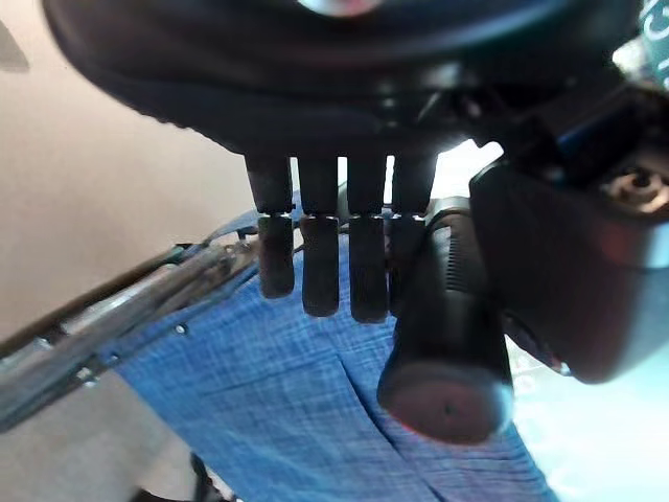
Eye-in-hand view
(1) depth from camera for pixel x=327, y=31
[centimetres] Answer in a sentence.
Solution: The camera sees pixel x=327, y=31 at a depth of 4.5 cm.
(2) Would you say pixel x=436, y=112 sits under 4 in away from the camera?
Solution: Yep
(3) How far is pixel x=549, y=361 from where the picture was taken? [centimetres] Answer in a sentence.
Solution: The range from the camera to pixel x=549, y=361 is 7.1 cm.
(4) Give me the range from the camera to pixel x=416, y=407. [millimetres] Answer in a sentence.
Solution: Pixel x=416, y=407 lies at roughly 70 mm from the camera.
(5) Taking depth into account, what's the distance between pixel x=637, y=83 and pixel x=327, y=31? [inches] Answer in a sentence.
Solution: The estimated distance from pixel x=327, y=31 to pixel x=637, y=83 is 1.8 in.
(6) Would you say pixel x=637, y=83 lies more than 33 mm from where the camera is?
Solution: Yep
